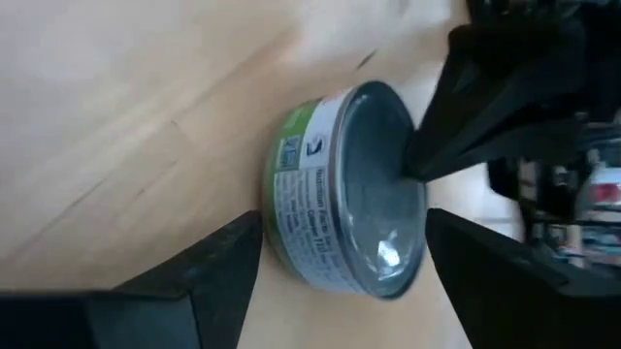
From the wrist cam's viewpoint, getting the tool on the green-labelled tin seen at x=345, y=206 means going up.
